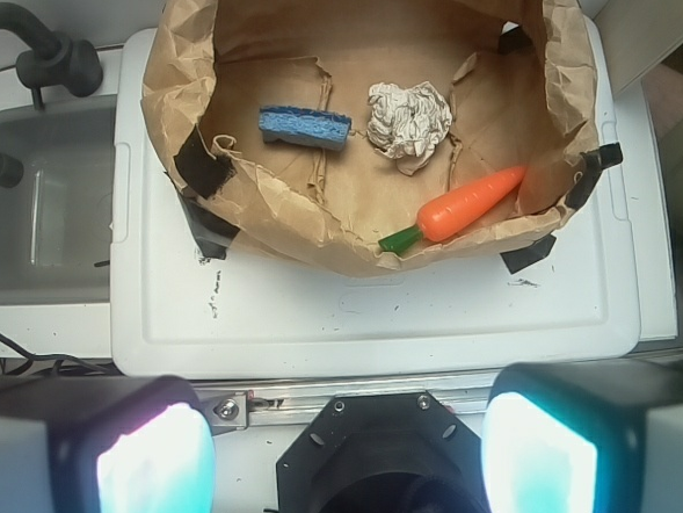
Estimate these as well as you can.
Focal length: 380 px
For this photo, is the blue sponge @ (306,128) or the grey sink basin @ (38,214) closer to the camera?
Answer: It looks like the blue sponge is nearer.
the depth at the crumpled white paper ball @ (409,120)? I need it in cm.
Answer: The camera is 27.6 cm from the crumpled white paper ball @ (409,120).
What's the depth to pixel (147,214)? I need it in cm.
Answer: Maybe 30.0 cm.
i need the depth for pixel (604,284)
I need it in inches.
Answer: 11.5 in from the camera.
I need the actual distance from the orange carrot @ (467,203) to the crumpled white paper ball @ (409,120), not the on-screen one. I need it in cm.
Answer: About 7.3 cm apart.
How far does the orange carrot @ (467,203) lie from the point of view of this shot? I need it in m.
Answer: 0.275 m or so.
